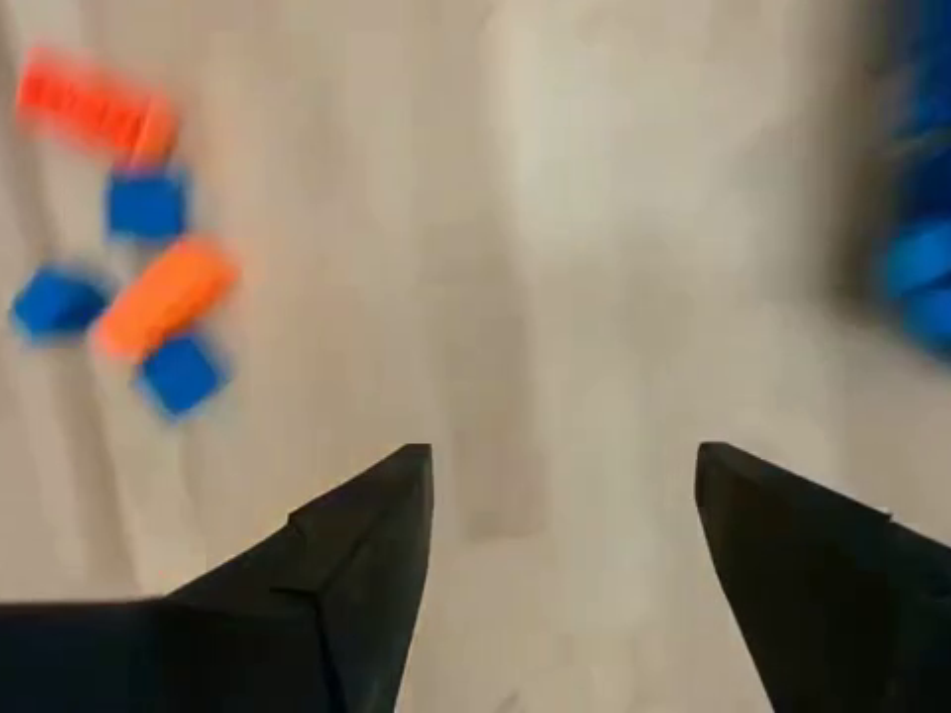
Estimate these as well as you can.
how far is the four-stud orange-red block at [78, 100] away from the gripper tips
[cm]
=> approx. 32.1 cm
How much do the fingers need to go left or right to get in line with the blue brick at [60, 304]? [cm]
=> left by 22.6 cm
Left or right of the claw is the blue block at [183, 377]?
=> left
Find the distance between the blue block at [183, 377] and the camera. [cm]
=> approx. 31.1 cm
Along the line the hand is pointing, how far ahead of the fingertips does the blue brick at [60, 304] lie? [cm]
=> approx. 19.4 cm
